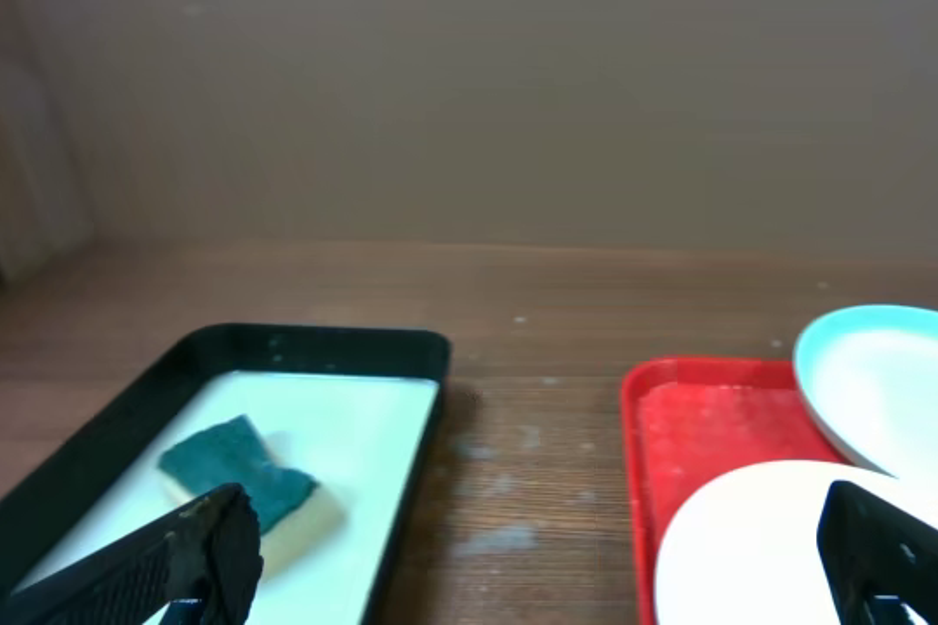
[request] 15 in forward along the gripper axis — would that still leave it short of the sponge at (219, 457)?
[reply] No
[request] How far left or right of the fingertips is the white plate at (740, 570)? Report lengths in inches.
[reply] Measured left/right from the fingertips, the white plate at (740, 570) sits 3.8 in right.
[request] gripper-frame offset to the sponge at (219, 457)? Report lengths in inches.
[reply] Using the gripper's own axes, the move from the fingertips to the sponge at (219, 457) is 6.6 in left, 5.0 in down and 6.4 in forward.
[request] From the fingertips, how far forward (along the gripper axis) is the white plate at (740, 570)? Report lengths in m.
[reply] In the pointing direction, the distance still to close between the jaws and the white plate at (740, 570) is 0.116 m.
